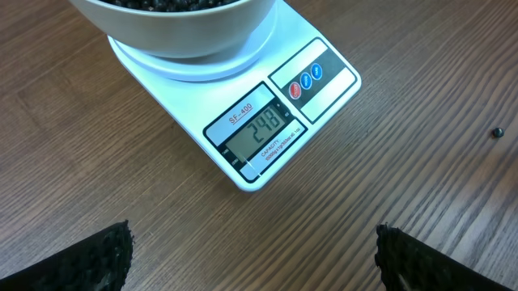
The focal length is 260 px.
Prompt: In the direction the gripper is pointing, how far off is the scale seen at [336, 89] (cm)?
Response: 16.1

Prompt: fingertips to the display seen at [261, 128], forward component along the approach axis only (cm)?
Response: 12.4

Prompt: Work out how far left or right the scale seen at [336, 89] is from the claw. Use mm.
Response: 68 to the right

